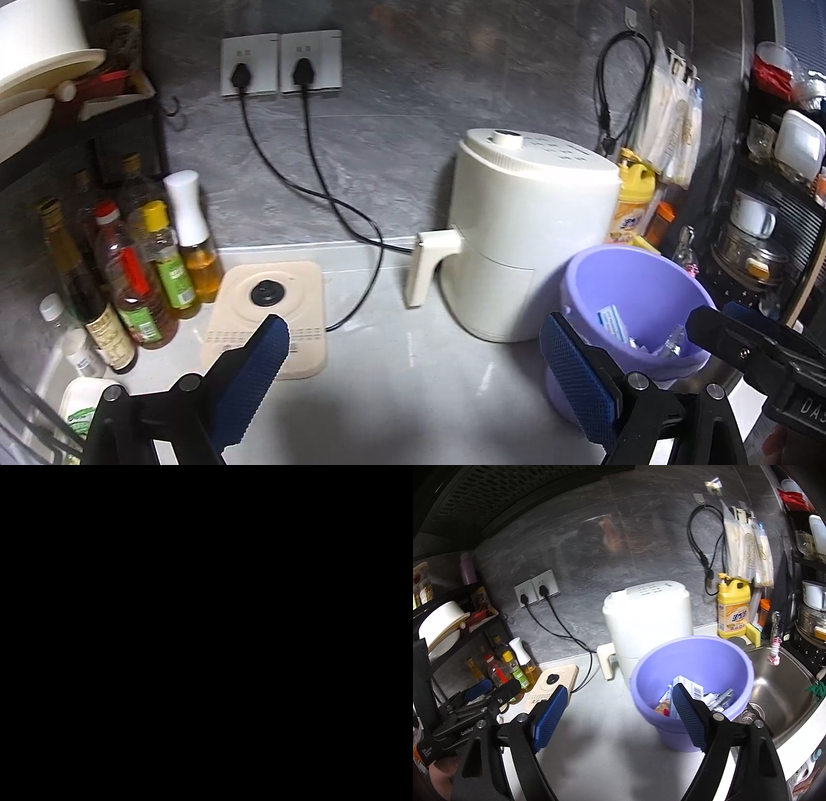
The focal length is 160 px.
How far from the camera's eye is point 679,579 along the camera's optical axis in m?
0.476

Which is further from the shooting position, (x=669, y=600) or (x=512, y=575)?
(x=512, y=575)

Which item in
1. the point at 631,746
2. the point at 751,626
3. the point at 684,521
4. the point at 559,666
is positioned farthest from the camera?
the point at 559,666

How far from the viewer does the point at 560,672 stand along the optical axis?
1.879ft

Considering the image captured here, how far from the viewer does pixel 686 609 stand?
0.302 meters

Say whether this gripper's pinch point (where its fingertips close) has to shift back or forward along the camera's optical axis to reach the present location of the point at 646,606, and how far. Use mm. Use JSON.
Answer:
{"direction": "forward", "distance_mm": 159}

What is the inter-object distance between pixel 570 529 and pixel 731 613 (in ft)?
1.984

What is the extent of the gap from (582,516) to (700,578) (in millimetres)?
445

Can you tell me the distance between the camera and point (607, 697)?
0.442m

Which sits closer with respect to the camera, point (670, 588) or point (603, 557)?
point (670, 588)

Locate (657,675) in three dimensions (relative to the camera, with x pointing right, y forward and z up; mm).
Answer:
(74, 302, -66)

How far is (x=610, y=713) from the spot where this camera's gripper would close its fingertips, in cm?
30.0

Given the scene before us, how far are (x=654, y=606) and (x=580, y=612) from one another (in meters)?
0.318

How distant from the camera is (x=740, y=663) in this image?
19.9cm

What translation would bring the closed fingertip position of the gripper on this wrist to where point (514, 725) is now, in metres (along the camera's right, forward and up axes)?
(-0.055, -0.069, -0.006)

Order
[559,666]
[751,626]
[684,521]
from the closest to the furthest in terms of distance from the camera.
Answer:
[684,521]
[751,626]
[559,666]

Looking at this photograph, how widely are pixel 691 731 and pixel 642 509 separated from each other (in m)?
0.555

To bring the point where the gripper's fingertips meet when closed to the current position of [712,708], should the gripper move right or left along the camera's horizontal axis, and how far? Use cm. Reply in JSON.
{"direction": "right", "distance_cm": 13.4}

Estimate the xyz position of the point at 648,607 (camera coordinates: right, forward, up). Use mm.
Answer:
(55, 289, 64)

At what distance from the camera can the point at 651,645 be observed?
320mm

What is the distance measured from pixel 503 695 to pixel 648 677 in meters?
0.236

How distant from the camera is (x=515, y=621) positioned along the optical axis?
539 mm

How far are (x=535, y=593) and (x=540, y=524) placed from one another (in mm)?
250

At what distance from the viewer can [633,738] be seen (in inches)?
12.09

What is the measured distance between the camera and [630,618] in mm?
301

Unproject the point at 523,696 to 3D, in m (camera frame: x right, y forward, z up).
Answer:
(-0.391, 0.533, -0.222)
